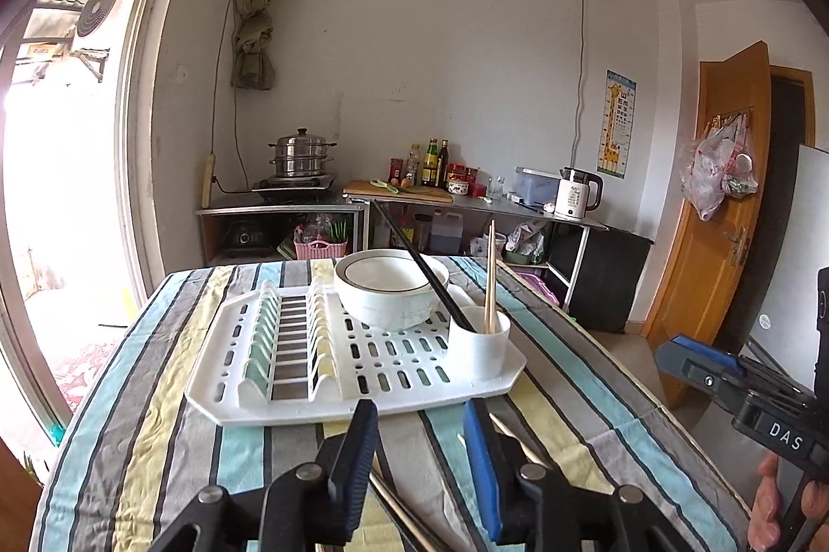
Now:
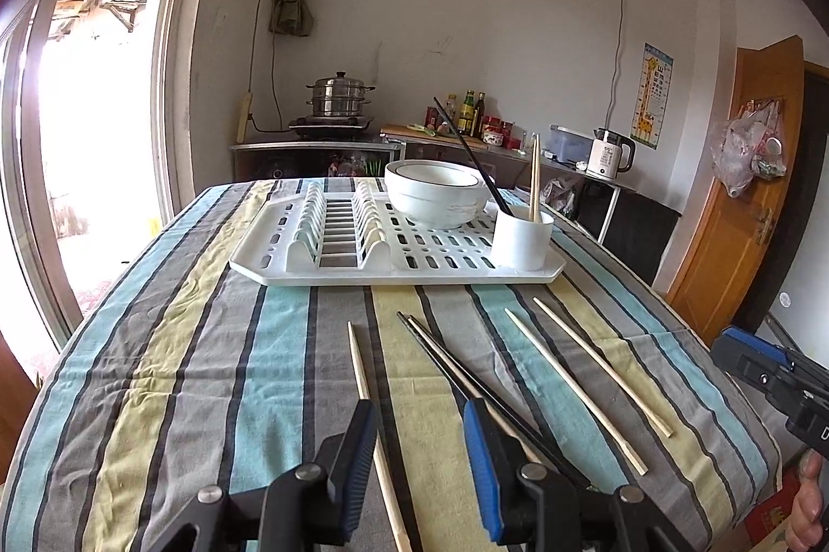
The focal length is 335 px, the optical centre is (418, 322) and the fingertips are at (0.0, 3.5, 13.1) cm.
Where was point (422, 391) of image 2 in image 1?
[372, 541]
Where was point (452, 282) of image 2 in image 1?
[404, 410]
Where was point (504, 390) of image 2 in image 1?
[452, 533]
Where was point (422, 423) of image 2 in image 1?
out of view
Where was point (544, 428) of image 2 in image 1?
out of view
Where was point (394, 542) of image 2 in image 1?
out of view
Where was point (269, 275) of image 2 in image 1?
[222, 414]
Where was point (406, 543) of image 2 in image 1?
out of view
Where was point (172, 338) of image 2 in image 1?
[144, 480]
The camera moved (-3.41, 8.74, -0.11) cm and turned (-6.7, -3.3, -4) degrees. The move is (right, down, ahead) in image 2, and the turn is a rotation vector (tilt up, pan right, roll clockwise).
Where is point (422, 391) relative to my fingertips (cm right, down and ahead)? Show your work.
Match in image 1: (372, 541)
Lens distortion: too large to triangulate
Depth by eye ~ 22.7 cm
Right of the camera = (x - centre x) * depth / focal length = (422 - 418) * 22.7 / 335 = 0.3 cm
Down from the camera = (y - centre y) * depth / focal length = (391 - 322) * 22.7 / 335 = 4.7 cm
Offset = (right, down, depth) - fingertips = (0.3, 4.7, 22.7) - (0.0, 3.5, 13.1) = (0.3, 1.2, 9.6) cm
Between the fingers? no
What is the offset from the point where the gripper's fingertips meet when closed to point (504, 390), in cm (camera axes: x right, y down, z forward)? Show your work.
Match in image 1: (452, 533)
Lens distortion: too large to triangulate
Depth by eye ~ 23.7 cm
Right of the camera ~ 6.3 cm
Down from the camera ~ 5.0 cm
Offset = (right, down, depth) - fingertips = (6.3, 5.0, 23.7) - (0.0, 3.5, 13.1) = (6.3, 1.5, 10.6) cm
Between the fingers? no
